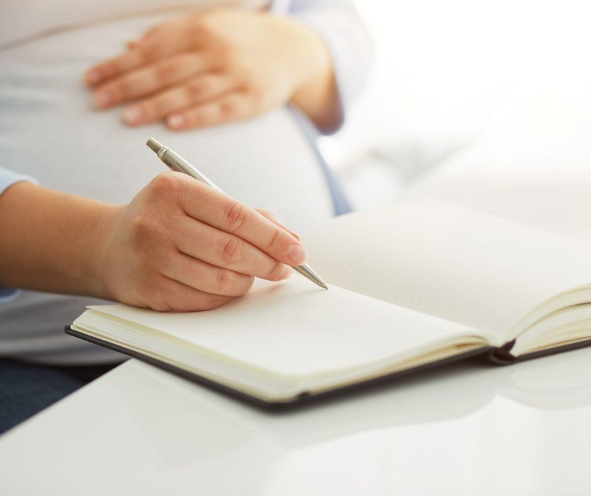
Comparing the spot at x=240, y=17 and the spot at x=142, y=267, the smaller distance from the camera belongs to the spot at x=142, y=267.
Between the silver pen at pixel x=196, y=174 and the spot at x=90, y=67, the distance is 246 mm.
The silver pen at pixel x=196, y=174 is at a depth of 614 mm.
Looking through the camera, the spot at x=90, y=67 is about 818 mm away.
The distance from the camera to the spot at x=544, y=306 comes out to 545 mm.
Going straight from the spot at x=544, y=306 to the spot at x=142, y=267 covers 209 mm.
